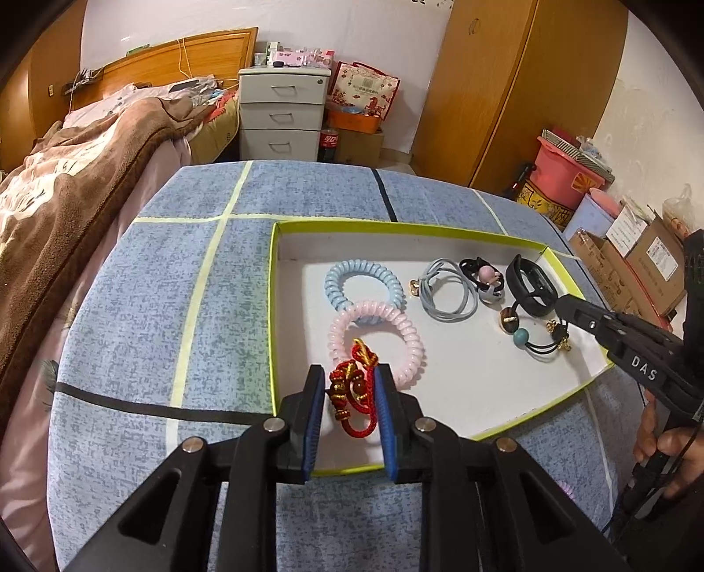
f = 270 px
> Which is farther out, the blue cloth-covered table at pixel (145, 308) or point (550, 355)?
point (550, 355)
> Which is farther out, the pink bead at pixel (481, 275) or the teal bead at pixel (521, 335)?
the pink bead
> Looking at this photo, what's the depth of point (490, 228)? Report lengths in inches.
around 11.1 in
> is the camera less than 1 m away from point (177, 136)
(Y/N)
Y
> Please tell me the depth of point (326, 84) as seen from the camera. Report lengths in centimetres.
around 86.7 cm
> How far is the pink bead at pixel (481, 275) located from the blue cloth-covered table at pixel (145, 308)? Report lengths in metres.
around 0.256 m
